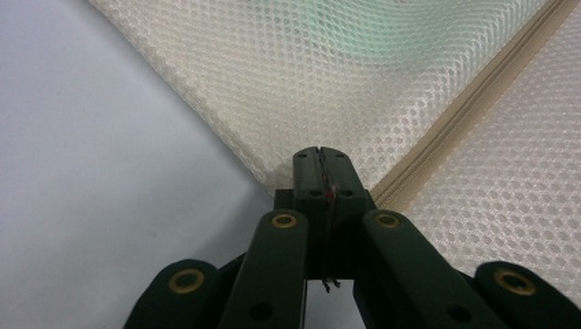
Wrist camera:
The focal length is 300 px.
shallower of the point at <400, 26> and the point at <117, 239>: The point at <117, 239>.
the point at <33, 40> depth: 13.0 centimeters.
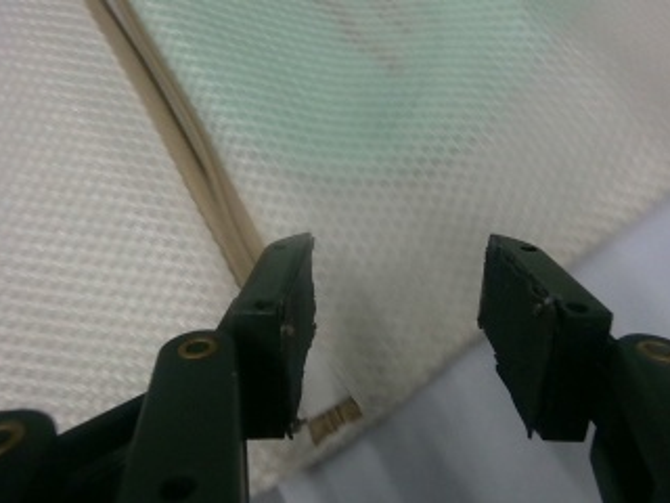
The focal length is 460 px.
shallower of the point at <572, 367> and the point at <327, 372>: The point at <572, 367>.
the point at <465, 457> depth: 12.4 centimeters.
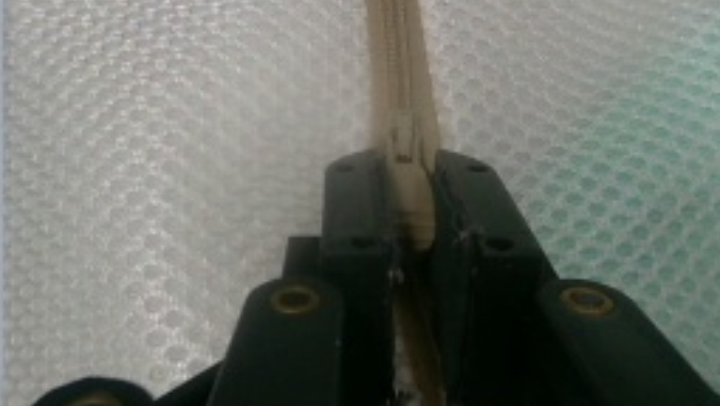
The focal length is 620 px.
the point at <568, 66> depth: 12.8 centimeters.
